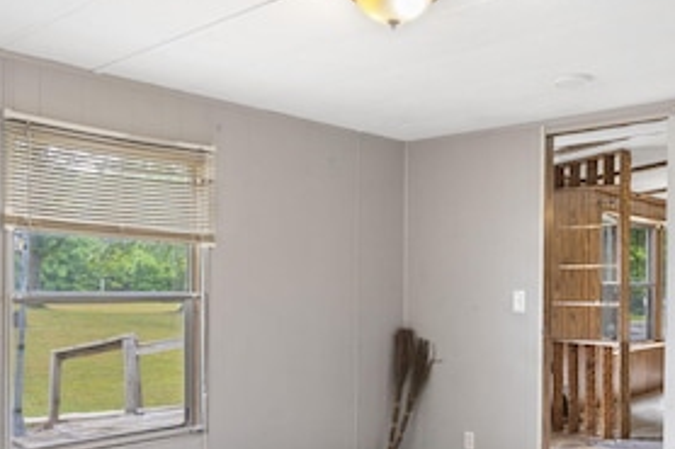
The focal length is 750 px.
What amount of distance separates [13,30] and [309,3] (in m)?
1.25

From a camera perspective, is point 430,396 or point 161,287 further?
point 430,396

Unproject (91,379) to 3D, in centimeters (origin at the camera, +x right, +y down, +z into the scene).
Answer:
(-117, 75, 369)

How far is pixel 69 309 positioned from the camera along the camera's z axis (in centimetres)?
357

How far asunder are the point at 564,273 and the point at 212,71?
3.79 m

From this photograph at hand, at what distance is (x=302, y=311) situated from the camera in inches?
177

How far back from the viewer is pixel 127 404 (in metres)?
3.85

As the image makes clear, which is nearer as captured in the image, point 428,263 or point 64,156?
point 64,156

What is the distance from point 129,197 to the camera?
3747 mm

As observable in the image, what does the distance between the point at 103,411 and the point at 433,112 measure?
2369mm

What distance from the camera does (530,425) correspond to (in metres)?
4.41

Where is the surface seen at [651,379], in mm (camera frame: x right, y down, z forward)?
(3328, 1646, 7577)

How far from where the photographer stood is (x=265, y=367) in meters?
4.29

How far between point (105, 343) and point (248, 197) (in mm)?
1104

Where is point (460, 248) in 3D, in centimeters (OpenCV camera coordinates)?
(81, 16, 481)

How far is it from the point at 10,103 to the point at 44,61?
0.25 meters

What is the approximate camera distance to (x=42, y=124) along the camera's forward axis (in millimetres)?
3492

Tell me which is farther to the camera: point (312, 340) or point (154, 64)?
point (312, 340)

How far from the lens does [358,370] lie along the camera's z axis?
4.78m

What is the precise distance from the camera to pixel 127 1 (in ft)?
8.96

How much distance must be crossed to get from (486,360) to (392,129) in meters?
1.58
